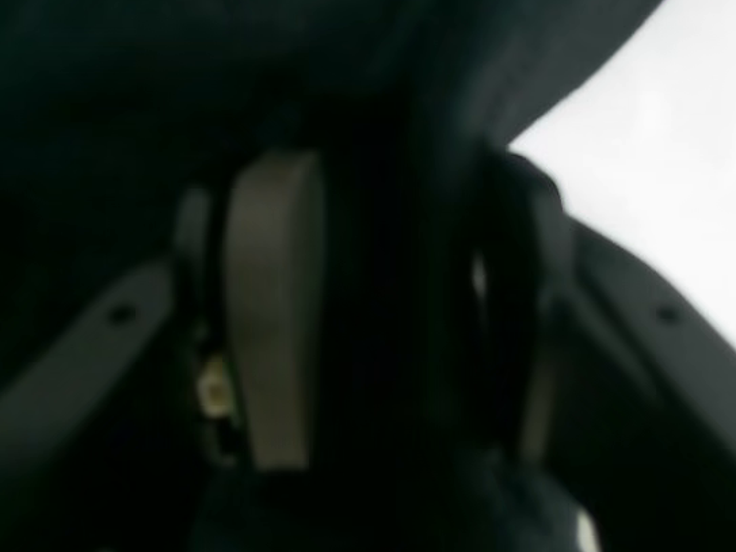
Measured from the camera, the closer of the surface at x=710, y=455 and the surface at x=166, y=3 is the surface at x=710, y=455.
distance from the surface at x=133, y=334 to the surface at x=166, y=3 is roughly 5.6 centimetres
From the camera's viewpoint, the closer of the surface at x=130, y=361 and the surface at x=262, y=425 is the surface at x=130, y=361.
